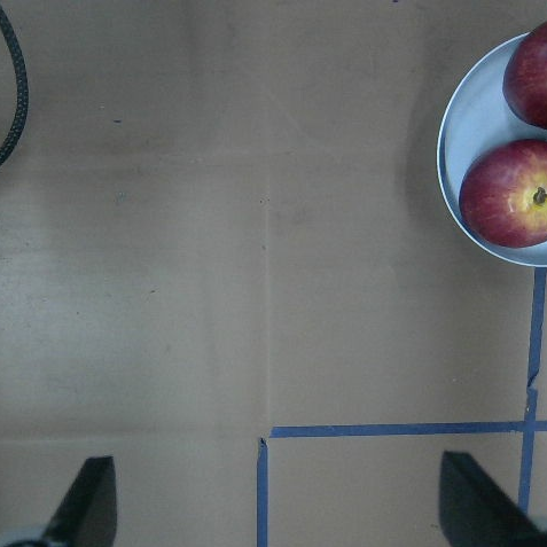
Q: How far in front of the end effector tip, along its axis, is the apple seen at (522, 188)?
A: Around 8.8 inches.
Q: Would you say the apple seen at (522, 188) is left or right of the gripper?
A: Right.
